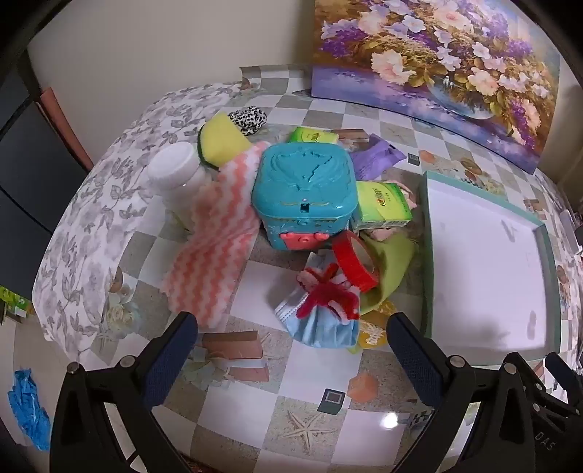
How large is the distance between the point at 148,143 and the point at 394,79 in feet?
1.69

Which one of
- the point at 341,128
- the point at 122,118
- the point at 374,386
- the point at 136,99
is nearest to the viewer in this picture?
the point at 374,386

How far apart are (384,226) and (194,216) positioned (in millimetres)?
190

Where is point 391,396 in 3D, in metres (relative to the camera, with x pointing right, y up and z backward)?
(0.097, -0.140, -0.165)

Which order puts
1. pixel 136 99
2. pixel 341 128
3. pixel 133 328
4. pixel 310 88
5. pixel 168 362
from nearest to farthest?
pixel 168 362 < pixel 133 328 < pixel 341 128 < pixel 310 88 < pixel 136 99

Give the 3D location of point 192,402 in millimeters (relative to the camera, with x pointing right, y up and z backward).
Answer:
(-98, -155, -171)

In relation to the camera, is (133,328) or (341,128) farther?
(341,128)

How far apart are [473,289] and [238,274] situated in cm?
27.3

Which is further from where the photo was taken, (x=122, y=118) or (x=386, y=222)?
(x=122, y=118)

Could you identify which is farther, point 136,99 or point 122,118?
point 122,118

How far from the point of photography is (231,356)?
193mm

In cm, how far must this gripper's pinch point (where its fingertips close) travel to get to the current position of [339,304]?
4.6

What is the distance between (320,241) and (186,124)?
1.283 ft

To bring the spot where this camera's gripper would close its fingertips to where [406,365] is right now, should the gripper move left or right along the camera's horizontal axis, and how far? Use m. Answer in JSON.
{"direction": "right", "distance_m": 0.050}

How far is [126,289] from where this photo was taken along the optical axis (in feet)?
0.75

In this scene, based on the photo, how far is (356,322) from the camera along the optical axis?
0.545ft

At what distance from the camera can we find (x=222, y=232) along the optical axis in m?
0.19

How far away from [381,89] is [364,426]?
0.52m

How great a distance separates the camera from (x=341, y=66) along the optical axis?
314 mm

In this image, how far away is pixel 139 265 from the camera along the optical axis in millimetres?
241

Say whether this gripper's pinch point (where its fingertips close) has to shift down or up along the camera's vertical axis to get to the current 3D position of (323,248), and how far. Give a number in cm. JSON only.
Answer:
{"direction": "up", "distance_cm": 3.6}

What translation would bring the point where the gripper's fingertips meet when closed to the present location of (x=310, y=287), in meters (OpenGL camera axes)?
(0.016, 0.006, -0.037)

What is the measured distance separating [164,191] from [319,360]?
212 mm

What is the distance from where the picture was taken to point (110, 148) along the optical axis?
1.280 feet

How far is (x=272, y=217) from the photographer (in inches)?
6.62

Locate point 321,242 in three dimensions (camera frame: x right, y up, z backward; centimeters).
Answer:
(2.9, 0.7, -20.5)

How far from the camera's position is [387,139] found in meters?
0.31
